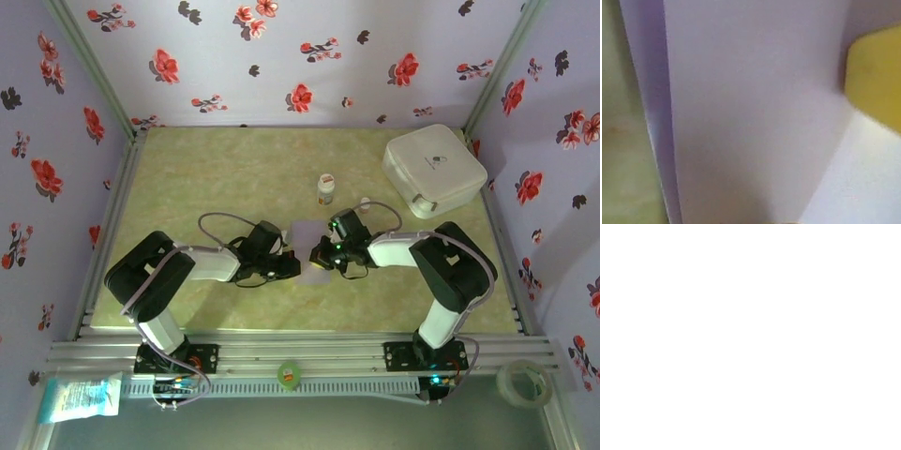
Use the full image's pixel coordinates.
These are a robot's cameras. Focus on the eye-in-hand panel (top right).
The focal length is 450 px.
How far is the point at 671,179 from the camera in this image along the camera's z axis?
78 millimetres

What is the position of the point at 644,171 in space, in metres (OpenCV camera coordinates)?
(-0.017, 0.010, 0.074)

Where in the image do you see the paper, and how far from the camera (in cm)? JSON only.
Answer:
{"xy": [753, 94], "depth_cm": 8.5}

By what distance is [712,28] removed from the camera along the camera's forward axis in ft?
0.252

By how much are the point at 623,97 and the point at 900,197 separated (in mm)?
89

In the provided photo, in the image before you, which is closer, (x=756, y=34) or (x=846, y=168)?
(x=756, y=34)

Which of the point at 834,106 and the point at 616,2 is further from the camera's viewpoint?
the point at 834,106

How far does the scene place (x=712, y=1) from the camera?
76 mm

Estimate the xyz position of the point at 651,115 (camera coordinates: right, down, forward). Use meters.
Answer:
(-0.016, 0.001, 0.073)

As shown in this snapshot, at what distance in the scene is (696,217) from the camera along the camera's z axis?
8.3 centimetres

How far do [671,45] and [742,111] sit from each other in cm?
1.9

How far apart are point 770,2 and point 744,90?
0.68 inches

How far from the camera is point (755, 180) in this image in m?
0.090

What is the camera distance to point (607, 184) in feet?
0.232

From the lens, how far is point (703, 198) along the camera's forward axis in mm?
83

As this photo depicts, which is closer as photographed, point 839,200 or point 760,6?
point 760,6

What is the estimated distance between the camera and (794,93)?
0.092 meters
